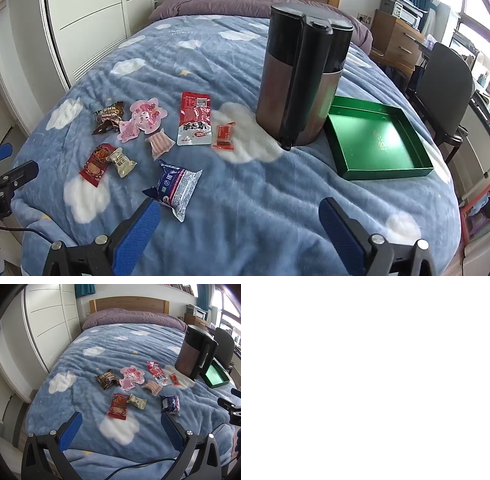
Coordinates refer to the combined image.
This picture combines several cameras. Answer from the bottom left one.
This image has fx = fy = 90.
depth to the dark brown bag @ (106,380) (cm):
33.5
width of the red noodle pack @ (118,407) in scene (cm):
5.2
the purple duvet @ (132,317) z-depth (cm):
100.6
